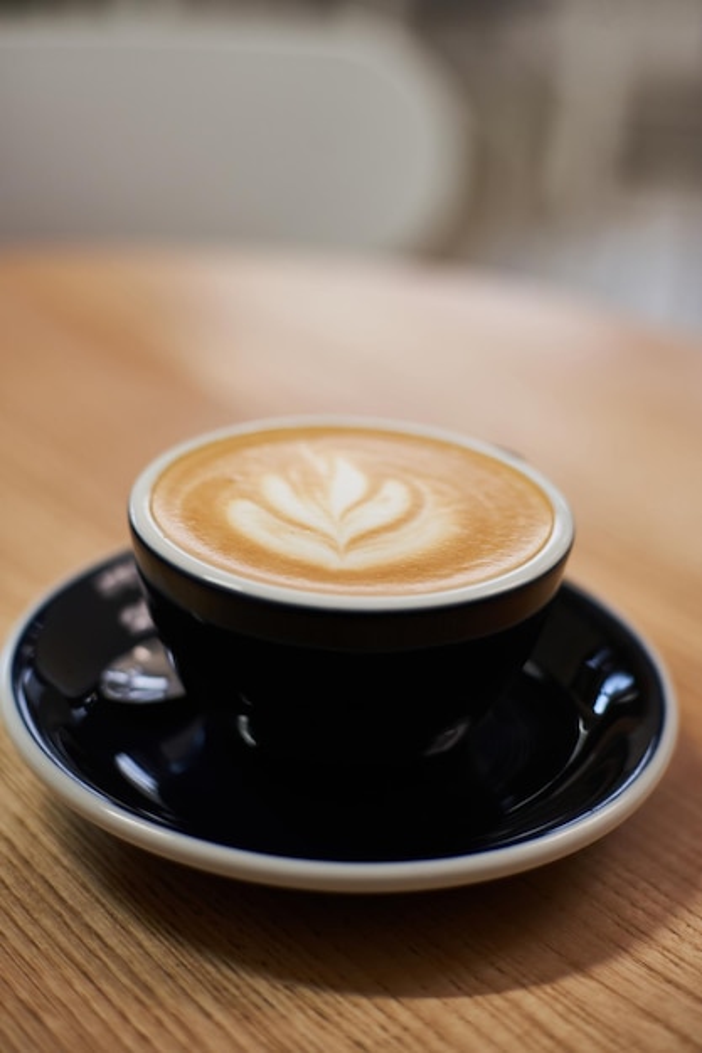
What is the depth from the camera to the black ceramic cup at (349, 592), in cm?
36.0
